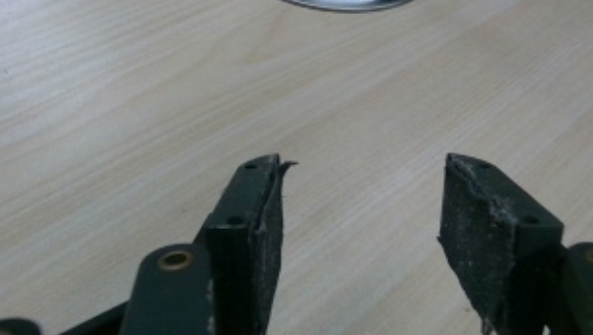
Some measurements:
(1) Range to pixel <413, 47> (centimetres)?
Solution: 23.5 cm
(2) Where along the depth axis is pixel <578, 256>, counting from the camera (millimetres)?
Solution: 63 mm
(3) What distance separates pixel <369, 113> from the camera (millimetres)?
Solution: 205 mm
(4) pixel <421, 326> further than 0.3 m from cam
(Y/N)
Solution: N
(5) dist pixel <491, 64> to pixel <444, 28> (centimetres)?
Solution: 3.8 cm
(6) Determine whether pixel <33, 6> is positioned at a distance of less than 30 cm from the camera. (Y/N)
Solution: Y
